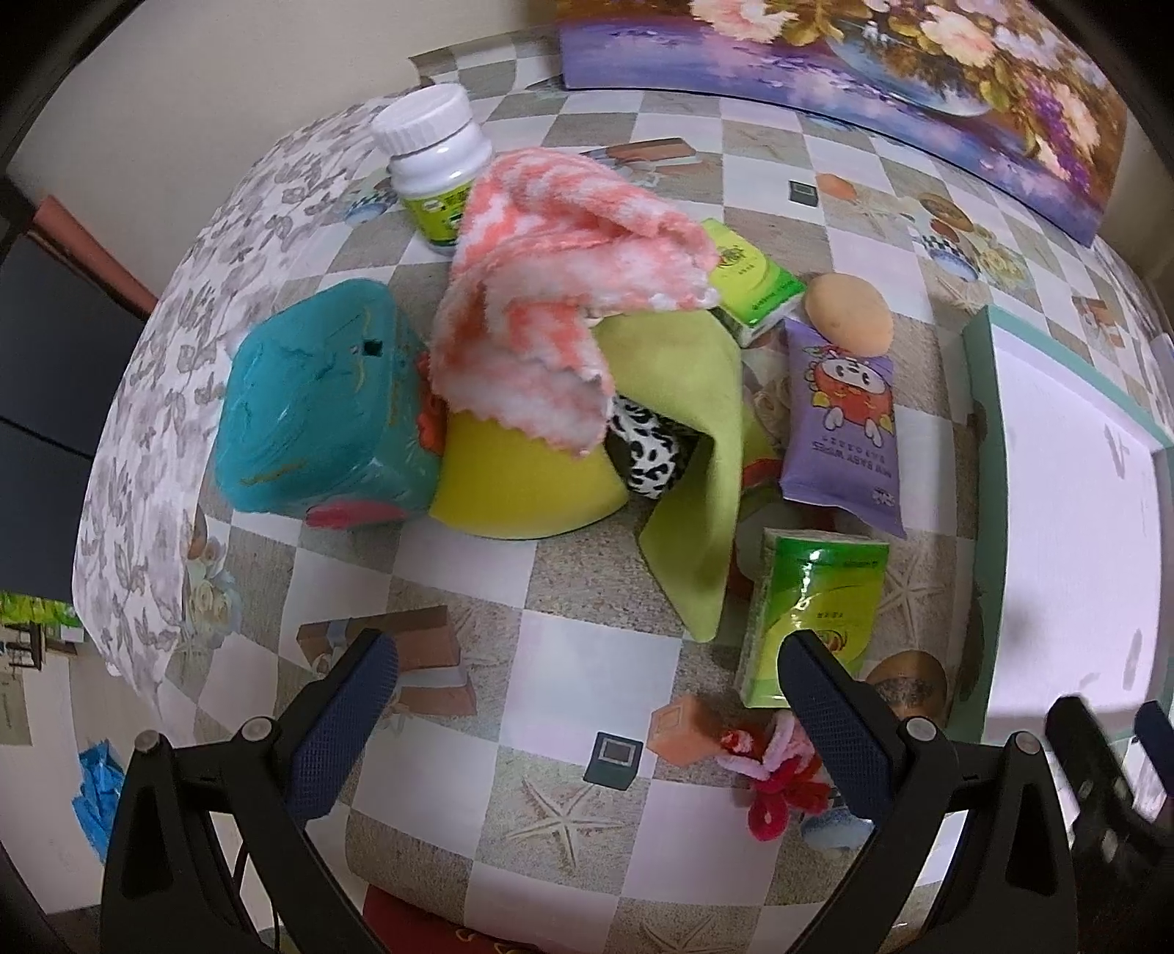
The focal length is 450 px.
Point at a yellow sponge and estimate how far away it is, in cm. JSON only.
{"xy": [507, 485], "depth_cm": 16.4}
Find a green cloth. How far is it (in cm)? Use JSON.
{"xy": [674, 362], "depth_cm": 15.2}
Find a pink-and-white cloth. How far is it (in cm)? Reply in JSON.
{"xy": [560, 246], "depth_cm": 14.4}
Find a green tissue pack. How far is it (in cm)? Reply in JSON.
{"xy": [821, 581], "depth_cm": 13.3}
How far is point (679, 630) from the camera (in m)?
0.174
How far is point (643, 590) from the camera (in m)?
0.180
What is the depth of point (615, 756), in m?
0.165
